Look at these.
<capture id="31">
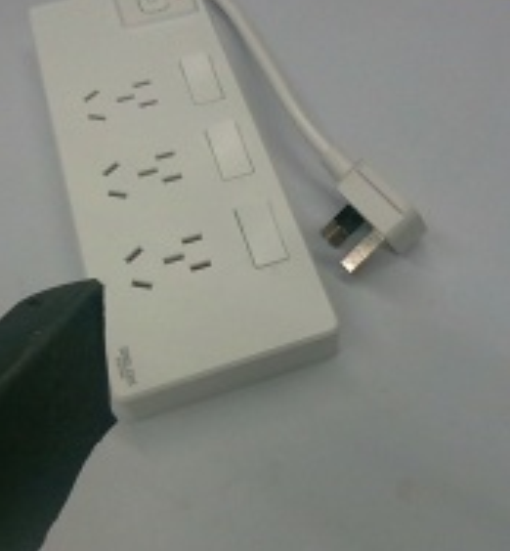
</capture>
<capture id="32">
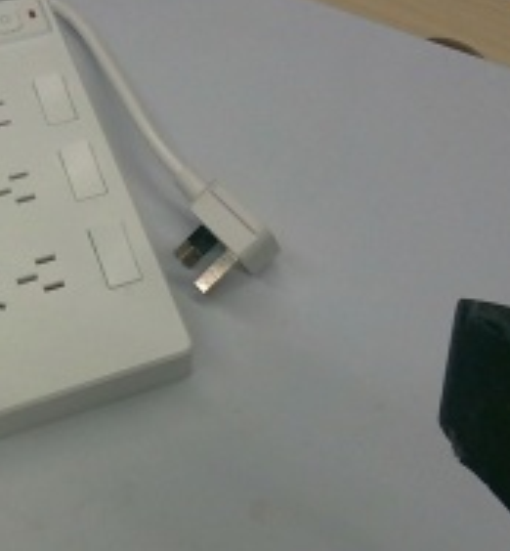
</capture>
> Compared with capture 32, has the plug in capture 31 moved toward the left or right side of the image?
right
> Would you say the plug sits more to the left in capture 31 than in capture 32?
no
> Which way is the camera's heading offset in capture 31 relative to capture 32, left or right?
left
